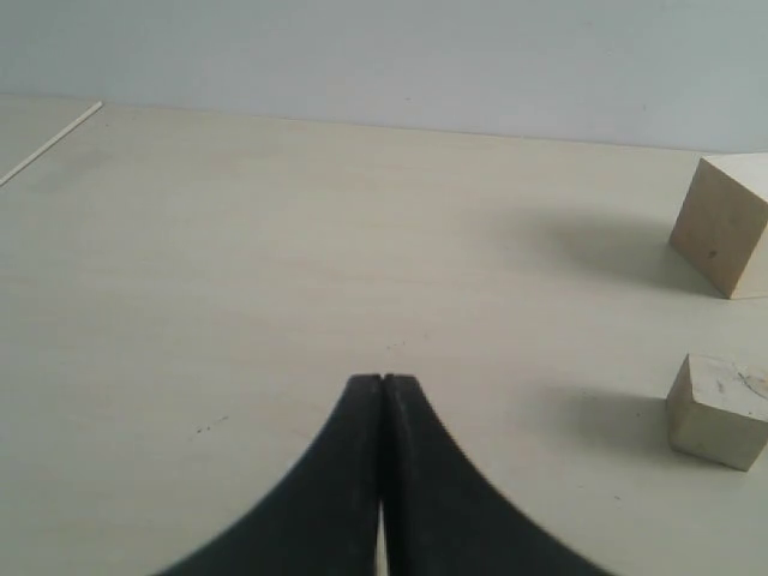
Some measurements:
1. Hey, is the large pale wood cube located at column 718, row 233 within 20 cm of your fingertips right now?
Nope
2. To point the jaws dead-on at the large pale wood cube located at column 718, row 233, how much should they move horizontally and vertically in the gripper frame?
24.7 cm to the right, 6.4 cm down
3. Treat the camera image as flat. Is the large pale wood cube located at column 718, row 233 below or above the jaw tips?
Above
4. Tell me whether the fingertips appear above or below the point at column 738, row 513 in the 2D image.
Above
